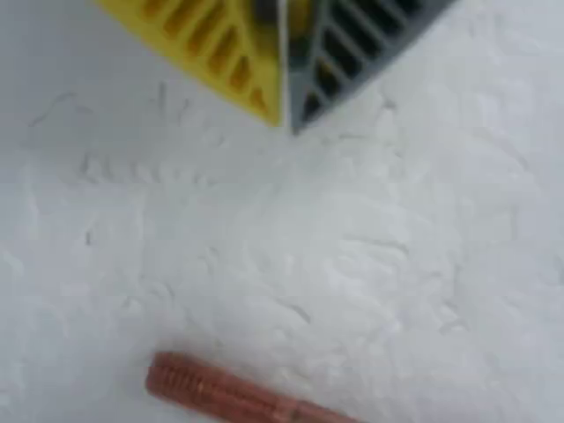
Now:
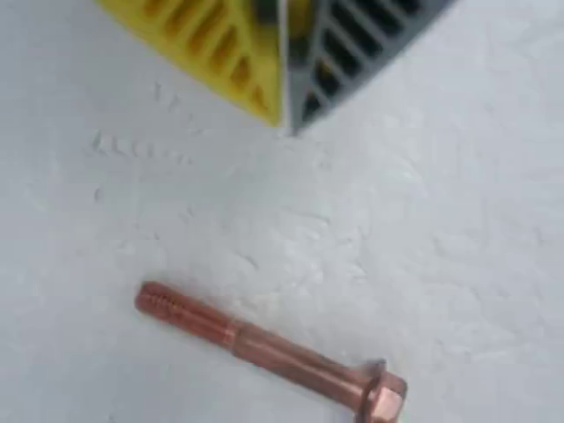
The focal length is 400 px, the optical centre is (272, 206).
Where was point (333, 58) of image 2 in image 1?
on the gripper
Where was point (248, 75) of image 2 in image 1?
moved
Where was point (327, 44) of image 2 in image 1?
on the gripper
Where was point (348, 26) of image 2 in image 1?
on the gripper
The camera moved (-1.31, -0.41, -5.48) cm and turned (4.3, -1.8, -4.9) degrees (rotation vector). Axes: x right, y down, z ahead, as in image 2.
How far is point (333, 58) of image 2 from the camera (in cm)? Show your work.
Same point in image 1: it moves with the camera, so can't triangulate
Depth ≈ 8.4 cm
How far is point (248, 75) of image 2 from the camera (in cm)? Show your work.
Same point in image 1: it moved, so can't triangulate
Depth ≈ 9.4 cm
